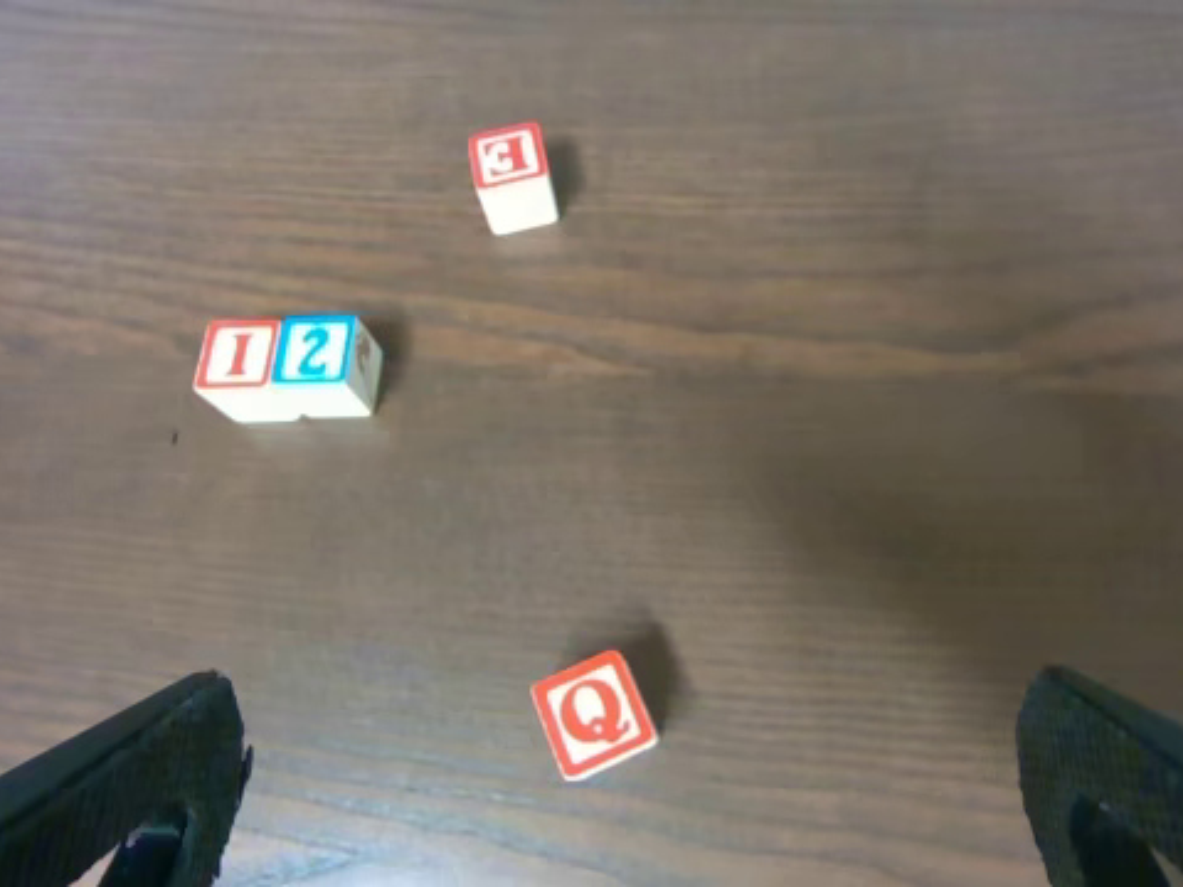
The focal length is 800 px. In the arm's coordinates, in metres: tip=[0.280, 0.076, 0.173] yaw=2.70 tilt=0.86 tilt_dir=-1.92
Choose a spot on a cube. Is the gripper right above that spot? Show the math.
Cube: pixel (513, 186)
Spot straight below the gripper: (675, 776)
Error right in the picture ≈ -0.060 m
Error up in the picture ≈ 0.220 m
Picture right, in the arm's axes = (cos(yaw), sin(yaw)) = (cos(2.70), sin(2.70)) = (-0.904, 0.427)
Picture up, in the arm's axes = (-sin(yaw), cos(yaw)) = (-0.427, -0.904)
Move = error right × picture right + error up × picture up = -0.060 × (-0.904, 0.427) + 0.220 × (-0.427, -0.904) = (-0.040, -0.225) m
Target = tip + move = (0.280, 0.076) + (-0.040, -0.225) = (0.240, -0.149) m
Length of the move = √((-0.040)² + (-0.225)²) = 0.229 m
Lined up (within 0.02 m)? 0.229 ≥ 0.02, so no
